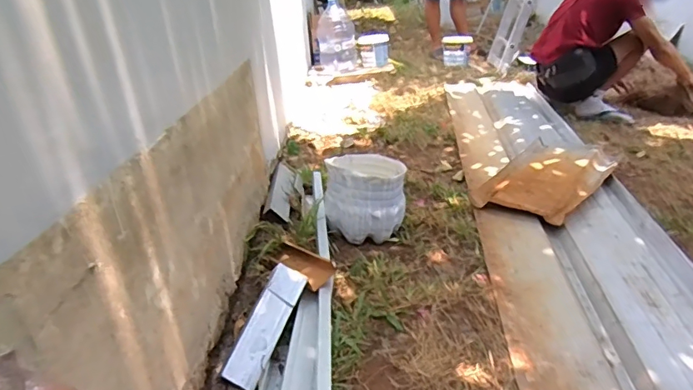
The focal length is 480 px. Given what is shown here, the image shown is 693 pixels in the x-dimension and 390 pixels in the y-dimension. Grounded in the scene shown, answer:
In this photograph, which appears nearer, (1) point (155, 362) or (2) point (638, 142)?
(1) point (155, 362)

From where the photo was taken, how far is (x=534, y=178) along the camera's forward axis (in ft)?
5.389

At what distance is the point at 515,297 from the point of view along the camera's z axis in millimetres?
1185

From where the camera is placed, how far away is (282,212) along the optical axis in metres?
1.531

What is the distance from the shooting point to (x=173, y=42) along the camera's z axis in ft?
2.774

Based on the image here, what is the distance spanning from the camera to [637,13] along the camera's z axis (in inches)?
79.96

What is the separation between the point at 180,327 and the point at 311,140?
151.1cm

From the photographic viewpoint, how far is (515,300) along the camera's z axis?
3.858 feet

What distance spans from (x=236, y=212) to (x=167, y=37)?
1.717 feet

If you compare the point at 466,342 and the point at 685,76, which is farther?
the point at 685,76

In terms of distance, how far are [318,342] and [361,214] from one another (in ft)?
1.585

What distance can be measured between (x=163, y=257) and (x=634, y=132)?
6.933ft

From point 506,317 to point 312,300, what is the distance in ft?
1.479

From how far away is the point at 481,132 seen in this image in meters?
2.168

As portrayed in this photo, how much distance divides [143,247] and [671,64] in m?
2.294

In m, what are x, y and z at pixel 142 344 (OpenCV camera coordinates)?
(-0.282, 0.207, 0.669)

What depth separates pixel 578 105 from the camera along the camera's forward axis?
89.71 inches

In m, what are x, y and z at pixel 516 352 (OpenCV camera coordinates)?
(0.358, 0.333, 1.022)

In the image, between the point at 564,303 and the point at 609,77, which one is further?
the point at 609,77

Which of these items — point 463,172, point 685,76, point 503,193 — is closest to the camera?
point 503,193

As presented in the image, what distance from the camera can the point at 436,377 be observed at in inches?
37.89

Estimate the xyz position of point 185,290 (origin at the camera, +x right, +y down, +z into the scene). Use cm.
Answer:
(-28.0, 16.5, 84.0)

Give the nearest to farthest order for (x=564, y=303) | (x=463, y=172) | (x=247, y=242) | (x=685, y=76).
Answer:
1. (x=564, y=303)
2. (x=247, y=242)
3. (x=463, y=172)
4. (x=685, y=76)
